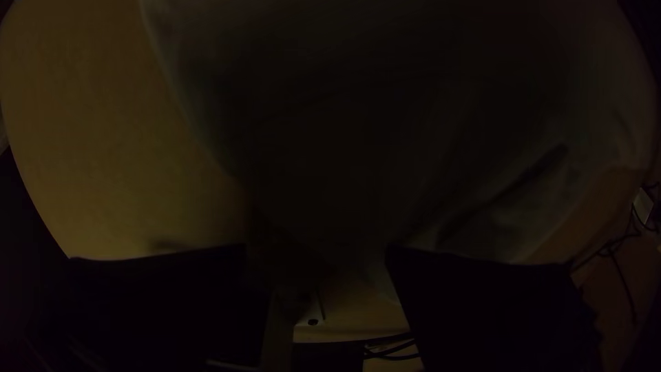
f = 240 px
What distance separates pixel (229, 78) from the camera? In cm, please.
6.7 cm.
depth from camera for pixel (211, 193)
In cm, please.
9.7 cm.
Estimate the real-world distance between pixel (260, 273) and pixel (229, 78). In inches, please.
4.1 in.
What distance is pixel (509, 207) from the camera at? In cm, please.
9.6 cm.
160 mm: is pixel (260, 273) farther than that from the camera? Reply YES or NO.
NO.
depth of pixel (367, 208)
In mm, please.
98 mm.
